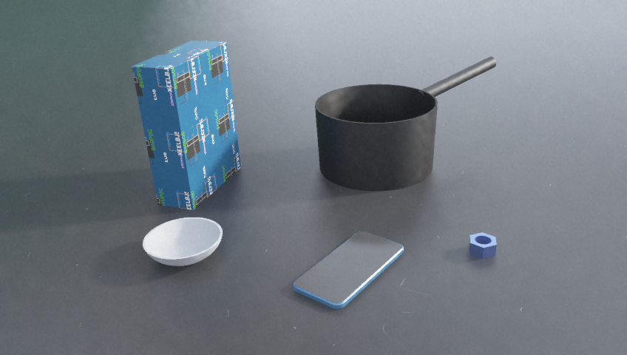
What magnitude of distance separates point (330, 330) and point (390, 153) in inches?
13.48

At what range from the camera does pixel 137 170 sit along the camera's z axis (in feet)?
3.363

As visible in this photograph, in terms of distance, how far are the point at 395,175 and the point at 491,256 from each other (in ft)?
0.721

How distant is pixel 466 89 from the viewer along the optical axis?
1348 millimetres

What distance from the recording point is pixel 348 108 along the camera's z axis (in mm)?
1042

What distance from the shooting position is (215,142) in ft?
3.020

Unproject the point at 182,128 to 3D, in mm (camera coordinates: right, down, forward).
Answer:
(-189, -71, 827)

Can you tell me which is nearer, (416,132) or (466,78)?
(416,132)

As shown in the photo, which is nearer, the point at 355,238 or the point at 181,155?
the point at 355,238

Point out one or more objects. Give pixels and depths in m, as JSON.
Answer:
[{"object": "nut", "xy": [482, 245], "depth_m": 0.725}, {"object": "box", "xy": [188, 121], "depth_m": 0.841}]

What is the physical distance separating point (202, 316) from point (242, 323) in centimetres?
5.1

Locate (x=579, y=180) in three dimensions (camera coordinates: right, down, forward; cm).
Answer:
(42.0, 0.5, 90.8)

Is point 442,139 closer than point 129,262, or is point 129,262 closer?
point 129,262

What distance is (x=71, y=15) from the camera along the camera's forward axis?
8.417 feet

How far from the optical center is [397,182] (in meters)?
0.906

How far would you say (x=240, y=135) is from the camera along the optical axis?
115.3cm

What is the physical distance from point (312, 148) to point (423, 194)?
0.267 m

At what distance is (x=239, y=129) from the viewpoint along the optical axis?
46.59 inches
